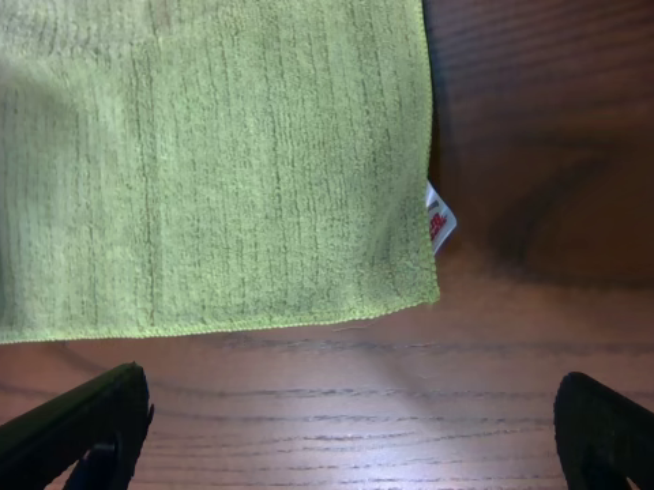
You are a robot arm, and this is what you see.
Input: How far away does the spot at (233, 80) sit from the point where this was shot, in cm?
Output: 21.4 cm
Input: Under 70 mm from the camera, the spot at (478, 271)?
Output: no
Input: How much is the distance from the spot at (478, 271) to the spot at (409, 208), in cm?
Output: 3.7 cm
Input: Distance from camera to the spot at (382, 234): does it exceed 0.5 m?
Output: no
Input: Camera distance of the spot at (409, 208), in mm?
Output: 180 mm
